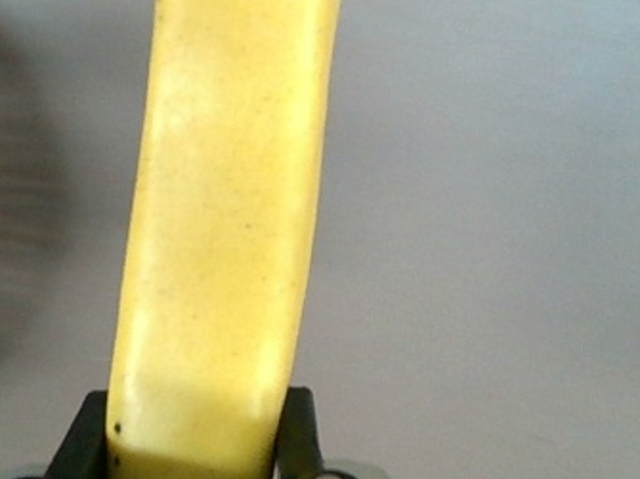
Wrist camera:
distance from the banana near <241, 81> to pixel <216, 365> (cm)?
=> About 4.9 cm
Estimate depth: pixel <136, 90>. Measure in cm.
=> About 35.3 cm
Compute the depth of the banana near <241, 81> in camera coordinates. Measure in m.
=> About 0.126 m
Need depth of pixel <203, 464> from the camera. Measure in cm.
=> About 13.0 cm
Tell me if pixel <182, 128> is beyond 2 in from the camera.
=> Yes
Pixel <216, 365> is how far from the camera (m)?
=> About 0.130 m
